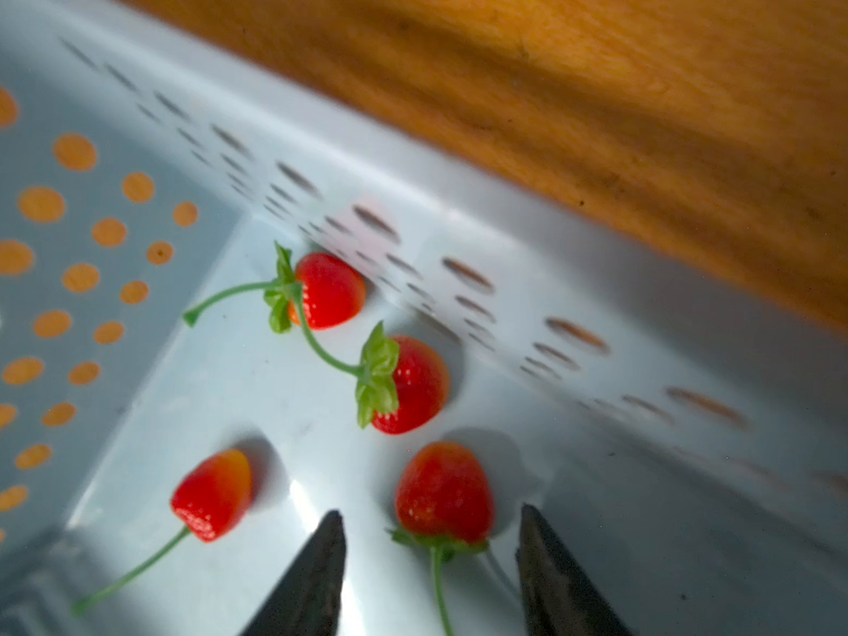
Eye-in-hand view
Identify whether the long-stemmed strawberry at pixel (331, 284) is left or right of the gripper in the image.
left

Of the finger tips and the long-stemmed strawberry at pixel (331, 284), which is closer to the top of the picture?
the long-stemmed strawberry at pixel (331, 284)

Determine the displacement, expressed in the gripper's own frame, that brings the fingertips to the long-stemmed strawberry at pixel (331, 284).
28 millimetres left / 47 millimetres up / 43 millimetres forward

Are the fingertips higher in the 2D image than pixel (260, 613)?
yes

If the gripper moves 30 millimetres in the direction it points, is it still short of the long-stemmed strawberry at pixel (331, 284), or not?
yes

